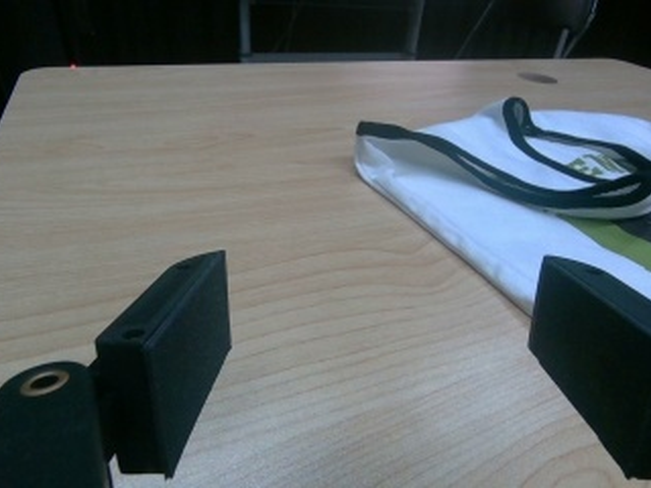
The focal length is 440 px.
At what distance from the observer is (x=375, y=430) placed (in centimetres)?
14.1

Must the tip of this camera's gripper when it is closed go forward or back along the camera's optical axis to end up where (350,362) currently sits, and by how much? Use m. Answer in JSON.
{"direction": "forward", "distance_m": 0.049}

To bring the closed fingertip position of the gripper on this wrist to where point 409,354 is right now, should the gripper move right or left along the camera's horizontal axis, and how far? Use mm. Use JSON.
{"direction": "right", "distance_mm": 19}

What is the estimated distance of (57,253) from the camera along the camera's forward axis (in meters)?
0.20

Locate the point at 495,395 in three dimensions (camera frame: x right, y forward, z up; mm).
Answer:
(60, 154, -54)

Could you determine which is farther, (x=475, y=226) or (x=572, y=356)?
(x=475, y=226)

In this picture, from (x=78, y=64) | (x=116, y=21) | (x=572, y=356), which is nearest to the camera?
(x=572, y=356)

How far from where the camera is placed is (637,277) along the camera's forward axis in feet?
0.69

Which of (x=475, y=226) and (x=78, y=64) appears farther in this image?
(x=78, y=64)

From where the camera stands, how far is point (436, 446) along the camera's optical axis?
0.451 feet

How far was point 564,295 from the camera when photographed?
0.295 feet

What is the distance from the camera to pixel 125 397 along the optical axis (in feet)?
0.22

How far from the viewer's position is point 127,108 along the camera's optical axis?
1.150 ft

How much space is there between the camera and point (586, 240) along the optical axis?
235 millimetres

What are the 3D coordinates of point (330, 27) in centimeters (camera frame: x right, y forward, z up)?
(2.3, 189.4, 93.1)

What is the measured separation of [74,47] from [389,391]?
143.2 centimetres

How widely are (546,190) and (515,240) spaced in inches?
2.18

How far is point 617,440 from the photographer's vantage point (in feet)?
0.24

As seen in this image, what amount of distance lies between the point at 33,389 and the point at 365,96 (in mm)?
399

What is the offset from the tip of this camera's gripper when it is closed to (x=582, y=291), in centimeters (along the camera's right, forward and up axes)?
(3.8, -2.9, -0.2)

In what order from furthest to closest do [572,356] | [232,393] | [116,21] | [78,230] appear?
[116,21], [78,230], [232,393], [572,356]

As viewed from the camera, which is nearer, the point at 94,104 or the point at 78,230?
the point at 78,230

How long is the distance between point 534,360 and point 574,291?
0.09 meters

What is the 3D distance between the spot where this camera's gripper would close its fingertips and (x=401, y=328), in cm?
7.2

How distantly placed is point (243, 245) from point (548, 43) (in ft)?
6.49

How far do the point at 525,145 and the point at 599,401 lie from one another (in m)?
0.29

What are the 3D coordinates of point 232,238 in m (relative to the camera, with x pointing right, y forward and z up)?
(-0.045, 0.219, 0.002)
